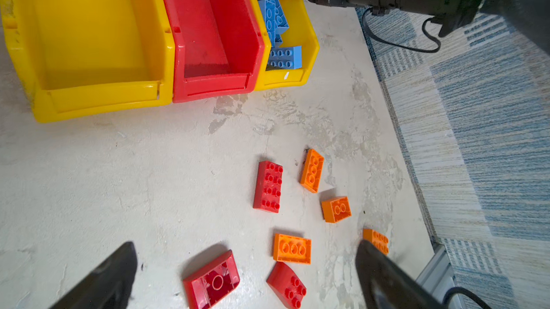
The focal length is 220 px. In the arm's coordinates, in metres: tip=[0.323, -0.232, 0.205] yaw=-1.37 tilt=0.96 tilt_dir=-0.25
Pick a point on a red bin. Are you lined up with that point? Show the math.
Red bin: at (219, 43)
Spot straight below the gripper: (156, 226)
Error right in the picture ≈ 0.057 m
Error up in the picture ≈ 0.246 m
Picture right, in the arm's axes = (cos(yaw), sin(yaw)) = (cos(-1.37), sin(-1.37)) = (0.199, -0.980)
Picture up, in the arm's axes = (-sin(yaw), cos(yaw)) = (0.980, 0.199)
Move = error right · picture right + error up · picture up = 0.057 · (0.199, -0.980) + 0.246 · (0.980, 0.199) = (0.252, -0.007) m
Target = tip + move = (0.323, -0.232) + (0.252, -0.007) = (0.575, -0.239) m
Length of the move = √(0.252² + (-0.007)²) = 0.252 m
Lined up (within 0.02 m)? 0.252 ≥ 0.02, so no
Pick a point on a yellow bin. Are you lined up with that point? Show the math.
Yellow bin: at (87, 25)
Spot straight below the gripper: (156, 226)
Error right in the picture ≈ -0.106 m
Error up in the picture ≈ 0.202 m
Picture right, in the arm's axes = (cos(yaw), sin(yaw)) = (cos(-1.37), sin(-1.37)) = (0.199, -0.980)
Picture up, in the arm's axes = (-sin(yaw), cos(yaw)) = (0.980, 0.199)
Move = error right · picture right + error up · picture up = -0.106 · (0.199, -0.980) + 0.202 · (0.980, 0.199) = (0.177, 0.144) m
Target = tip + move = (0.323, -0.232) + (0.177, 0.144) = (0.500, -0.088) m
Length of the move = √(0.177² + 0.144²) = 0.228 m
Lined up (within 0.02 m)? 0.228 ≥ 0.02, so no
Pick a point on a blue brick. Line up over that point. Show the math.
Blue brick: at (285, 57)
Spot straight below the gripper: (156, 226)
Error right in the picture ≈ 0.150 m
Error up in the picture ≈ 0.229 m
Picture right, in the arm's axes = (cos(yaw), sin(yaw)) = (cos(-1.37), sin(-1.37)) = (0.199, -0.980)
Picture up, in the arm's axes = (-sin(yaw), cos(yaw)) = (0.980, 0.199)
Move = error right · picture right + error up · picture up = 0.150 · (0.199, -0.980) + 0.229 · (0.980, 0.199) = (0.254, -0.101) m
Target = tip + move = (0.323, -0.232) + (0.254, -0.101) = (0.577, -0.333) m
Length of the move = √(0.254² + (-0.101)²) = 0.273 m
Already lined up (within 0.02 m)? 0.273 ≥ 0.02, so no
